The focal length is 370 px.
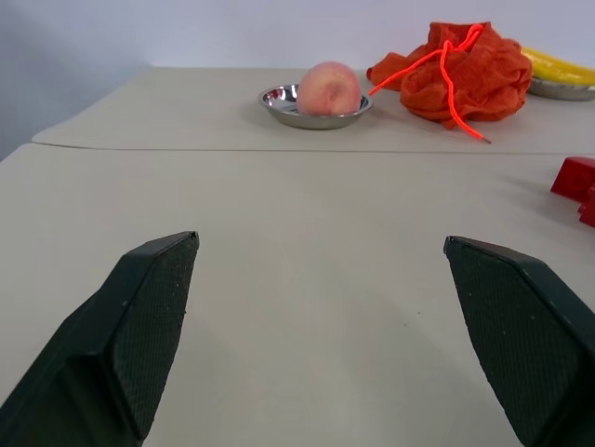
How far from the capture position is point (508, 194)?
315 millimetres

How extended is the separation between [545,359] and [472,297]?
25 mm

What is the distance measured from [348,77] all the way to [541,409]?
423 millimetres

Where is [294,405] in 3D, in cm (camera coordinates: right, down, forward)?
(-0.1, 7.5, 15.2)

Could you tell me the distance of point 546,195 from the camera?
1.033 feet

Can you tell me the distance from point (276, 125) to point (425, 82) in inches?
7.71

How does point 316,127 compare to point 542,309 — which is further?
point 316,127

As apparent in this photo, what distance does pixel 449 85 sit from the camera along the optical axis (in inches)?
17.03

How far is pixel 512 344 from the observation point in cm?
7.3

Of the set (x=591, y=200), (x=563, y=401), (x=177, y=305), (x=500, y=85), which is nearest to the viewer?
(x=563, y=401)

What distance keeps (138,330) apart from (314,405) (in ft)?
0.359

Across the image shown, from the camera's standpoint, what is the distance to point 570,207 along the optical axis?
0.297m

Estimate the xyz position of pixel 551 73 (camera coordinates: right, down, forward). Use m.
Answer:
(0.412, -0.247, 0.586)

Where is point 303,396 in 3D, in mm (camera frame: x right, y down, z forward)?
(3, 73, 155)

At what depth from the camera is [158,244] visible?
0.281 ft

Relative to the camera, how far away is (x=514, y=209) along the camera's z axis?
0.972 feet

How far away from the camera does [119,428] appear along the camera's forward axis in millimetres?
65

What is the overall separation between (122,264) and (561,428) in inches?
3.39

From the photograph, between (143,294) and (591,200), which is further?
(591,200)

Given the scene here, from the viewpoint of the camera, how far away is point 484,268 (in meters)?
0.082

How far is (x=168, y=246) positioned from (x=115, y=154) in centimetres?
34.4

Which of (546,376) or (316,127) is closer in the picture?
(546,376)

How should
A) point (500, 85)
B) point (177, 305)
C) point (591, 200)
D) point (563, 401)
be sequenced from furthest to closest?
point (500, 85) → point (591, 200) → point (177, 305) → point (563, 401)
